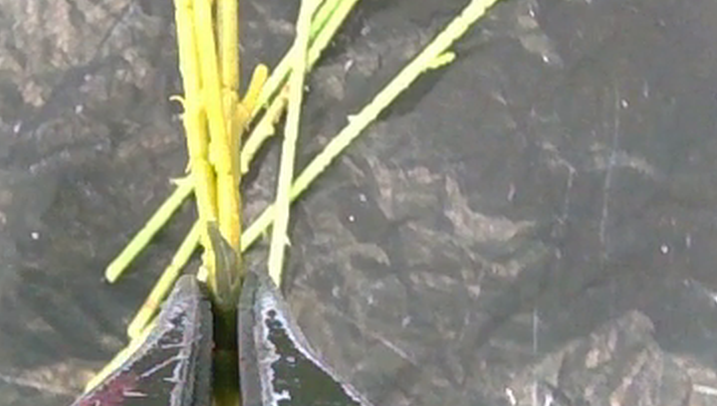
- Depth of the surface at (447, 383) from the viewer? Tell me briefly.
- Estimated at 30.7 cm.
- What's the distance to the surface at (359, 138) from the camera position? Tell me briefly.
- That's 33.1 cm.
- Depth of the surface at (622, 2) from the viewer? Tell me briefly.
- Somewhere near 34.6 cm.
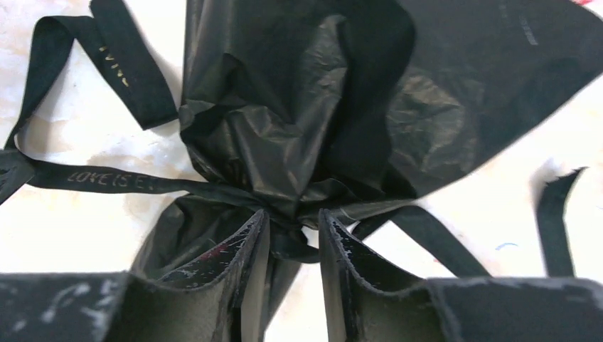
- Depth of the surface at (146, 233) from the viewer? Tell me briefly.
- Estimated at 23.5 cm.
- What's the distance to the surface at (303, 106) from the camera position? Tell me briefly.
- That's 18.4 cm.
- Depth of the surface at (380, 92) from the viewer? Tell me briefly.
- Somewhere near 16.2 cm.
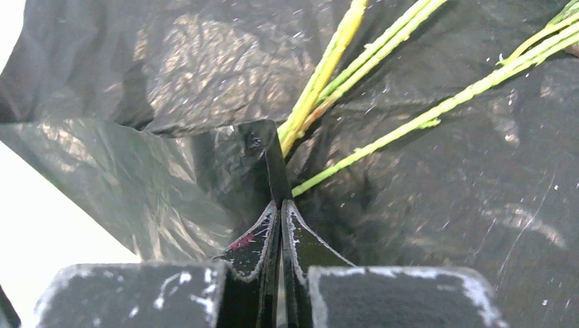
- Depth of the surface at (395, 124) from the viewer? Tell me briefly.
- Estimated at 17.4 cm.
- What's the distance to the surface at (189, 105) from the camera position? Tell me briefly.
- That's 22.1 cm.
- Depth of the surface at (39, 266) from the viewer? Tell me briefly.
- Somewhere near 27.2 cm.
